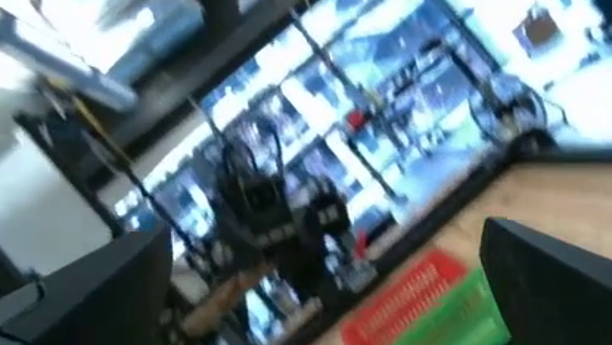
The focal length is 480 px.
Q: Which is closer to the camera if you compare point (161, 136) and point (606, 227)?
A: point (606, 227)
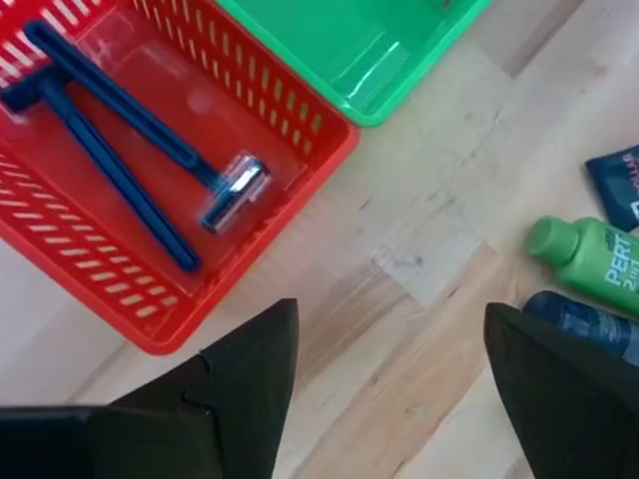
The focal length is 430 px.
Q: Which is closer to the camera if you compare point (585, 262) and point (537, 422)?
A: point (537, 422)
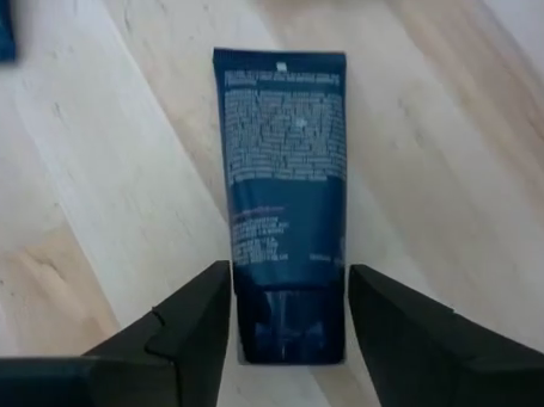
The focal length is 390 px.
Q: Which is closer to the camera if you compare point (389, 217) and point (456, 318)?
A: point (456, 318)
